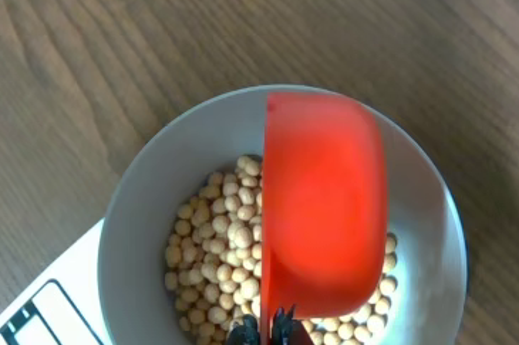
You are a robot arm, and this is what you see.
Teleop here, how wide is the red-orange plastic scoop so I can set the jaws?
It measures about 29 mm.

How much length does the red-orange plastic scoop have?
It measures roughly 54 mm.

